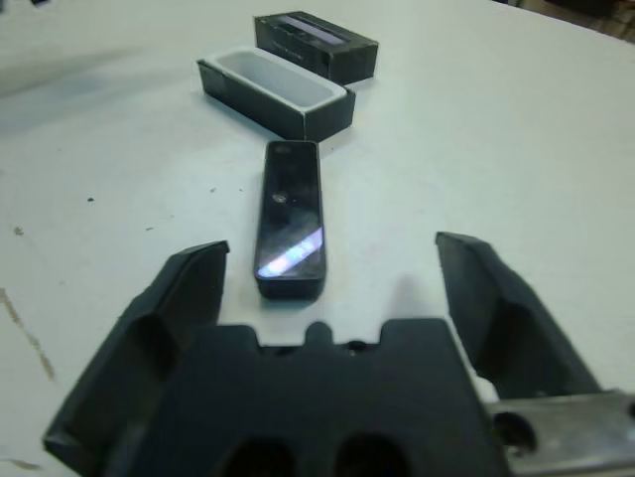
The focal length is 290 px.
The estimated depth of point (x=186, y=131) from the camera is 185 millimeters.
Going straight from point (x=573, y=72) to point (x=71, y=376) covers 464 millimeters.
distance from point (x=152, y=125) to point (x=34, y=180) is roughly 70 millimeters
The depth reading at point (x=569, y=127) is 225 millimeters.
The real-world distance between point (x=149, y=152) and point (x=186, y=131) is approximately 28 millimeters.
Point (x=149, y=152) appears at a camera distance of 169 millimeters.
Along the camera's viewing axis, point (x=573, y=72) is 302 millimeters out.
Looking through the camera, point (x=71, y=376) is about 96 millimeters away.
